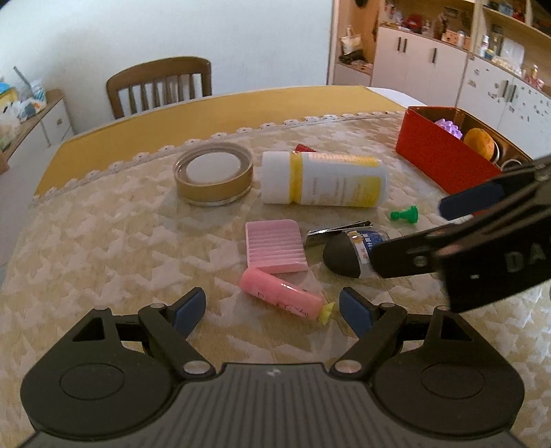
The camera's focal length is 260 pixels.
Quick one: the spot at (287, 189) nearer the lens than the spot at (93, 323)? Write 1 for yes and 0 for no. 0
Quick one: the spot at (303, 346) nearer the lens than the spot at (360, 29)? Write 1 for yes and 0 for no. 1
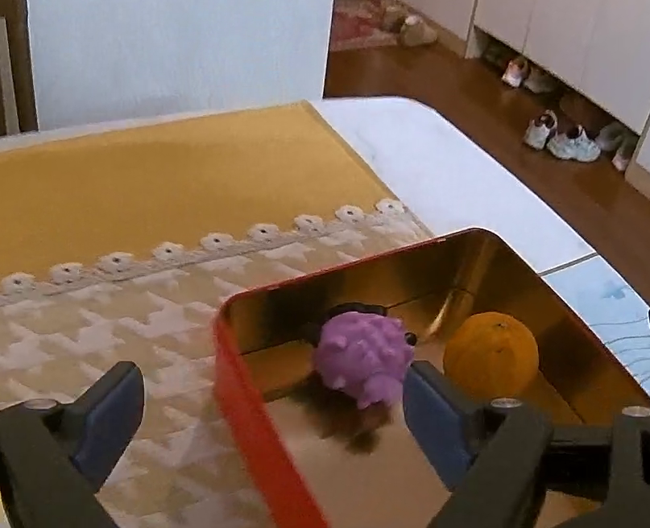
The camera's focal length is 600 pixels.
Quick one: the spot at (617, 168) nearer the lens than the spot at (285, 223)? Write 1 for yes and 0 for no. 0
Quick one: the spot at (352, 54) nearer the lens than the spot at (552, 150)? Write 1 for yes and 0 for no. 0
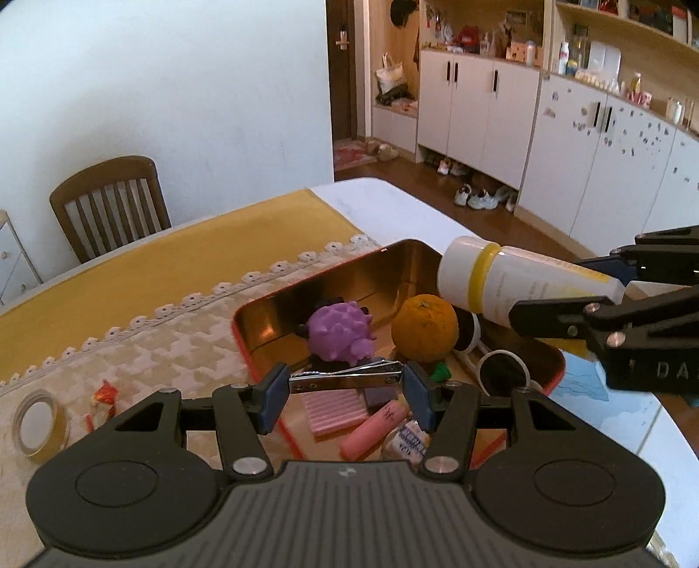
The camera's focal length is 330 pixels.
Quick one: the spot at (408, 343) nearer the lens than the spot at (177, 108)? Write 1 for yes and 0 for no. 1
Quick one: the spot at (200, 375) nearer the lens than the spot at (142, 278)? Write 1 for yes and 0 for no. 1
